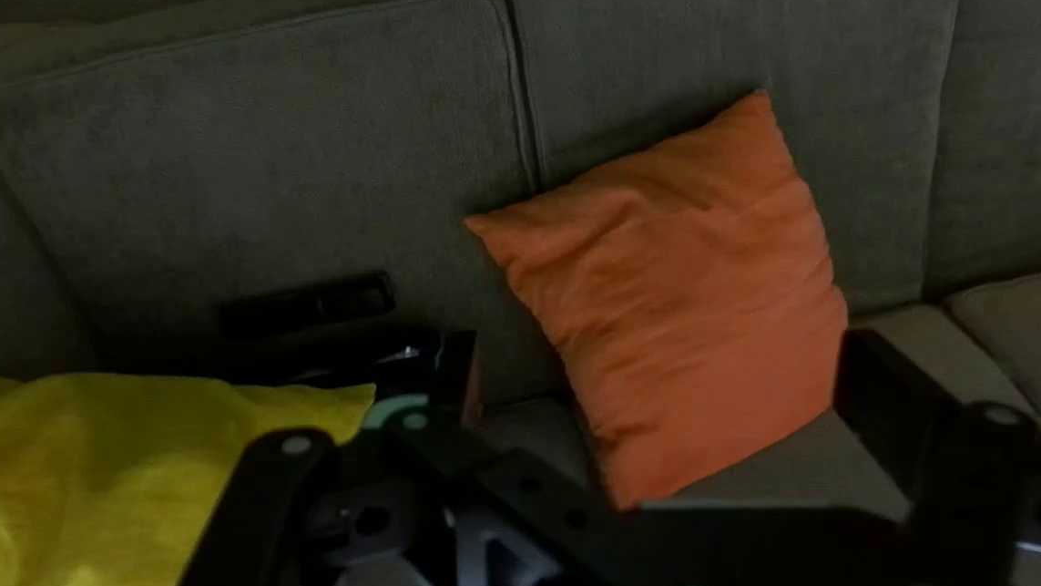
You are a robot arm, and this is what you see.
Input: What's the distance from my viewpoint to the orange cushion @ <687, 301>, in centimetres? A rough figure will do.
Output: approx. 78 centimetres
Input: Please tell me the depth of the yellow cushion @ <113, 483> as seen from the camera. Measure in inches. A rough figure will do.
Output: approx. 22 inches
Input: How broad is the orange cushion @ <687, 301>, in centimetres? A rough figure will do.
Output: approx. 36 centimetres
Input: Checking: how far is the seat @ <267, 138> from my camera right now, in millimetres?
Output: approx. 712 millimetres
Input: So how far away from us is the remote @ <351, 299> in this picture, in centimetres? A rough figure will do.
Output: approx. 81 centimetres
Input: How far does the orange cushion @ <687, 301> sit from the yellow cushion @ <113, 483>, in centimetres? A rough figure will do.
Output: approx. 59 centimetres
